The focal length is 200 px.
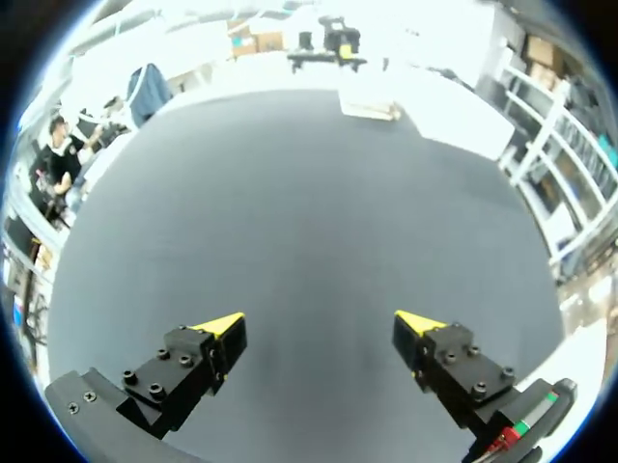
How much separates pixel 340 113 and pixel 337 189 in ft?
0.98

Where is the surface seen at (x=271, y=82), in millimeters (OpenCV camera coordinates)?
(-189, -633, 628)

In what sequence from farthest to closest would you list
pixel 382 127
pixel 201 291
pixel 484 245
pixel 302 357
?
pixel 382 127
pixel 484 245
pixel 201 291
pixel 302 357

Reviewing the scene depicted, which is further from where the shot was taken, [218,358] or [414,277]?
[414,277]

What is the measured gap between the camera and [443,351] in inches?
2.40

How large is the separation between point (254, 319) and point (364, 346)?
4.76 inches

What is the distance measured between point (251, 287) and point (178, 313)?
0.10 metres

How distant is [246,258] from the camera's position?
0.784 ft

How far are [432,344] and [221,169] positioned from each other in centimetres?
38.1

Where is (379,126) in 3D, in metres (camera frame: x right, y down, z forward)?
(0.151, -0.282, 0.439)

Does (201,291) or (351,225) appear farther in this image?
(351,225)

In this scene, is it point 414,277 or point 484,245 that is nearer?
point 414,277

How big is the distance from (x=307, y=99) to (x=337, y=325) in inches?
23.53

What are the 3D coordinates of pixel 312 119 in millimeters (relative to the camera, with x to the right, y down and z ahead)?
(-16, -293, 435)

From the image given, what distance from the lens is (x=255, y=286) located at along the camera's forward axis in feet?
0.73

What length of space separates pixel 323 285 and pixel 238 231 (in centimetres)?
13.4

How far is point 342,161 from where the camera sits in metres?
0.35

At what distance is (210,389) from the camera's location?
0.06 meters

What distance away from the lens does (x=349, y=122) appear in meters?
0.43

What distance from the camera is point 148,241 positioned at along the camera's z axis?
0.24 meters

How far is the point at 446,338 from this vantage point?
0.225 ft

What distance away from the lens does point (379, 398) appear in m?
0.16

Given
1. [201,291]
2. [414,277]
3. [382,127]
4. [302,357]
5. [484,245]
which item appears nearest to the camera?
[302,357]
